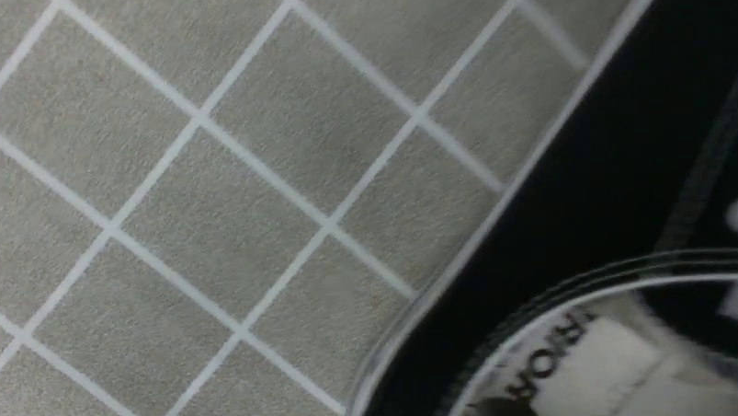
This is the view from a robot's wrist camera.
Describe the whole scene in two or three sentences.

A grey, textured surface crossed by a pale diagonal grid fills the left and centre of the view. On the right is a dark object with a light, rounded edge, and at the lower right there is a curved, clear-looking rim around a pale area with dark printed letters. The image is a slightly blurry close-up.

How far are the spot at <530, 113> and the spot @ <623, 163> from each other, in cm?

~5.5 centimeters

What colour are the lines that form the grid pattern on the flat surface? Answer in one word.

White

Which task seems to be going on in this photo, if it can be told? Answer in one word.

Unclear

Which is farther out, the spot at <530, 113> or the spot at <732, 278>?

the spot at <530, 113>

